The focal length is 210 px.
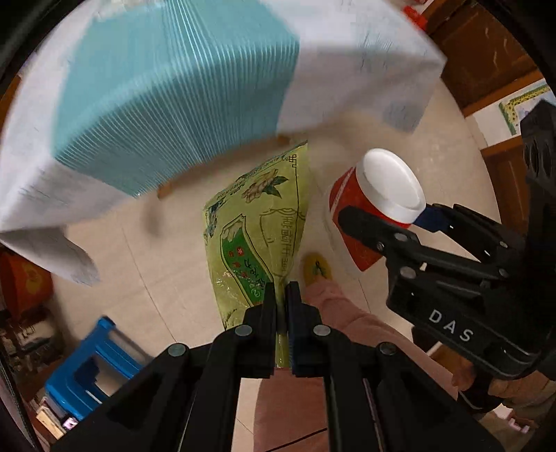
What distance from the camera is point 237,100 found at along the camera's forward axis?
0.18 metres

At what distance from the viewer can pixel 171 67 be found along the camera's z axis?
105 millimetres

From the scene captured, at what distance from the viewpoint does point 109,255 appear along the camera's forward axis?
0.69 metres

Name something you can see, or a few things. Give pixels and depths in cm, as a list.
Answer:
- green wrapper [261,223]: 10.9 cm

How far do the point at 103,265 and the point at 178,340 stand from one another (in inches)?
17.84

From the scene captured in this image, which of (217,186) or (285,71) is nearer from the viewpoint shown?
(285,71)

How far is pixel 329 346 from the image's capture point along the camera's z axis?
0.07 m

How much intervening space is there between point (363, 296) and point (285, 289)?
2.734ft

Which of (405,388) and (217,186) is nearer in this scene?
(405,388)

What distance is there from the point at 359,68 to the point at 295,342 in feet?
0.84

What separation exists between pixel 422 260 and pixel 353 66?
0.699 ft

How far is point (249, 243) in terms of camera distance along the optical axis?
110mm

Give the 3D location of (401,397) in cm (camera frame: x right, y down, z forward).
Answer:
(3.6, 4.7, 4.1)

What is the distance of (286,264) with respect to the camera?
0.10m

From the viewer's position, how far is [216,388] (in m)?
0.05

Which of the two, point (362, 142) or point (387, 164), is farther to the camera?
point (362, 142)

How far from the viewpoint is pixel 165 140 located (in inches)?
7.33

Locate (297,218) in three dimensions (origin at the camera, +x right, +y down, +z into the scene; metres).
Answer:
(0.010, -0.008, 0.106)
